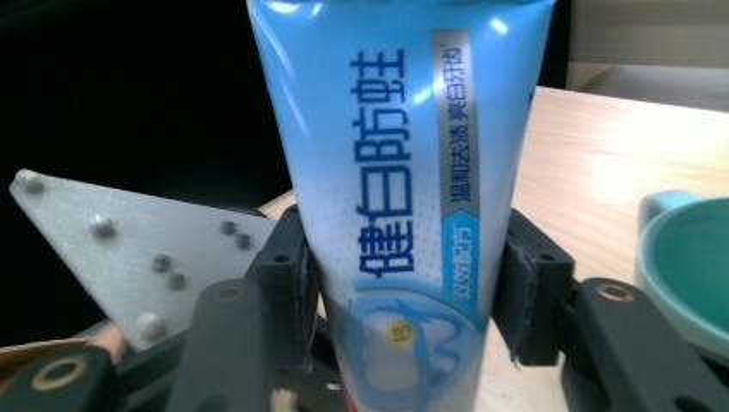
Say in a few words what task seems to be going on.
Gripping a toothpaste tube
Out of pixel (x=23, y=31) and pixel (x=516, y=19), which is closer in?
The closer one is pixel (x=516, y=19).
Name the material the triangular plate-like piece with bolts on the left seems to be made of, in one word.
Metal
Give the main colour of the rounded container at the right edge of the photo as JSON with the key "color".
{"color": "teal"}
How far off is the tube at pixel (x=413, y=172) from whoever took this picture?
6.7 cm or so.
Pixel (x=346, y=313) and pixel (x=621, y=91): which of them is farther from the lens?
Pixel (x=621, y=91) is the more distant one.
